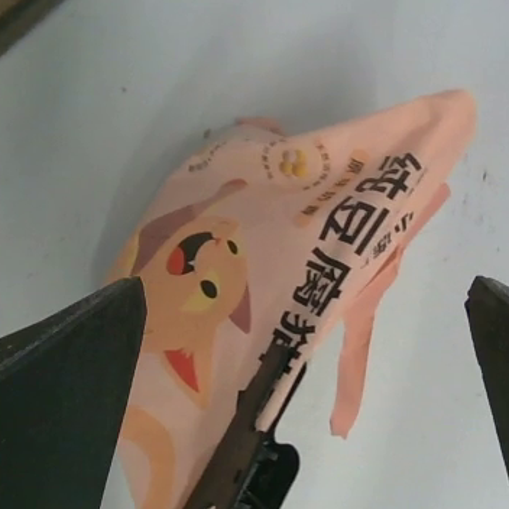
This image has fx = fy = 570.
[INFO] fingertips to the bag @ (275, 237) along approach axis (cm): 8.8
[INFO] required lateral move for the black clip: left
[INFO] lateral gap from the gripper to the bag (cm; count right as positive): -1.5
